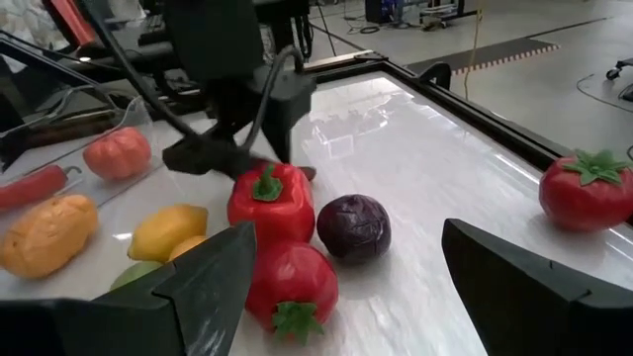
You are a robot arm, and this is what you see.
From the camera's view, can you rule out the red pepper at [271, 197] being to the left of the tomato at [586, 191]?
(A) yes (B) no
B
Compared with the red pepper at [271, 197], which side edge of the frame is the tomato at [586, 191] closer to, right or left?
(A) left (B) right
B
